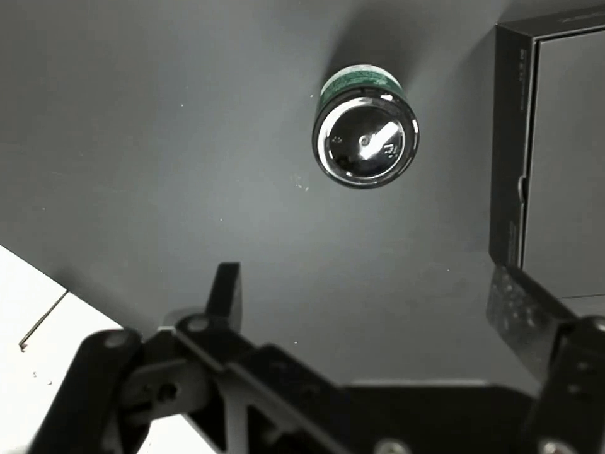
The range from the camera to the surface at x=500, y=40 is 34.7 cm.
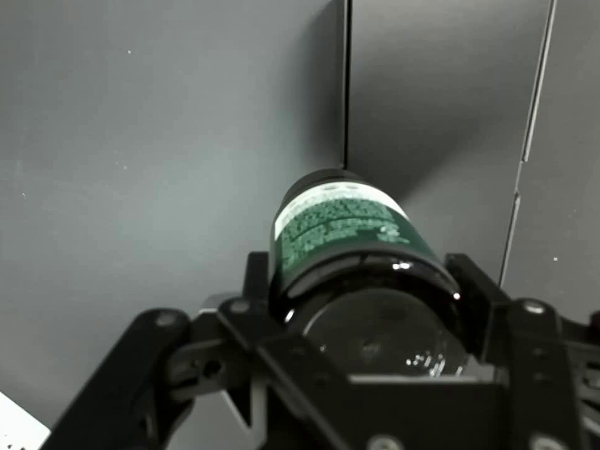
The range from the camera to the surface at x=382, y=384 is 9.7 cm.
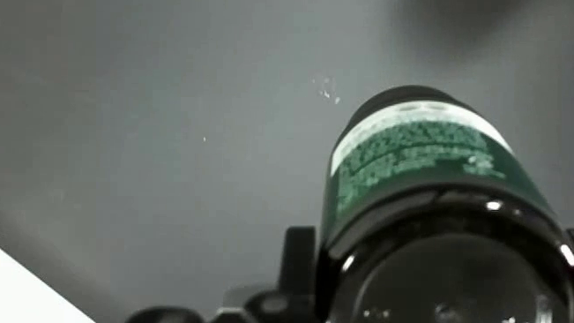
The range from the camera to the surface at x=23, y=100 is 43.5 cm.
